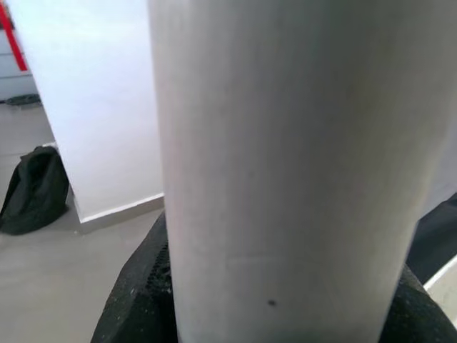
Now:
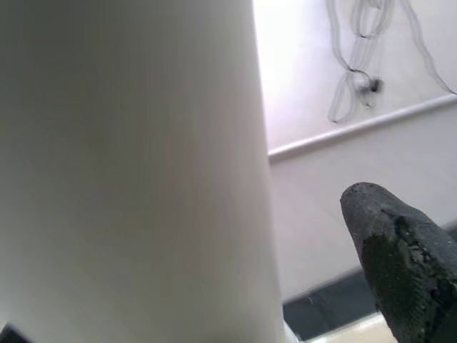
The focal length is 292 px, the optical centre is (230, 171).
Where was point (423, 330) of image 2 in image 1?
on the gripper
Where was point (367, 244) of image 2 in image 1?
on the gripper
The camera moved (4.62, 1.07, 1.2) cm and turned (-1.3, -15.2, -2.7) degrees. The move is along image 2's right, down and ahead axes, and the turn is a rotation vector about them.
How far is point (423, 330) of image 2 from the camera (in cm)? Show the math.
In image 1: it moves with the camera, so can't triangulate
Depth by eye ≈ 6.6 cm
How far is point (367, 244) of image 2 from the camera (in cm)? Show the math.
In image 1: it moves with the camera, so can't triangulate
Depth by eye ≈ 8.1 cm
